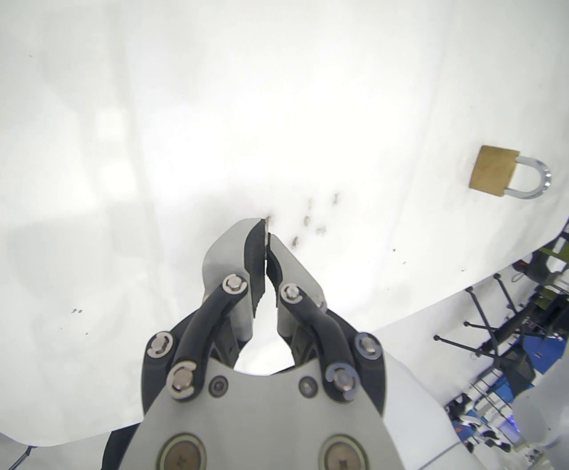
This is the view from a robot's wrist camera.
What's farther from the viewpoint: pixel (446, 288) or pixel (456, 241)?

pixel (446, 288)

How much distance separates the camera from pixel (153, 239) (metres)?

0.138 metres

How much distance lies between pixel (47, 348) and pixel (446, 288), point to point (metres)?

0.472 metres

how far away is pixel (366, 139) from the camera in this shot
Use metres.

0.154 metres

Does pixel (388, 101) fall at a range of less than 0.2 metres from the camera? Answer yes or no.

yes

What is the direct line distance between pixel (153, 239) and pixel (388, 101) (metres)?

0.189 metres

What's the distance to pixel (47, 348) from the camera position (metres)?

0.149 metres

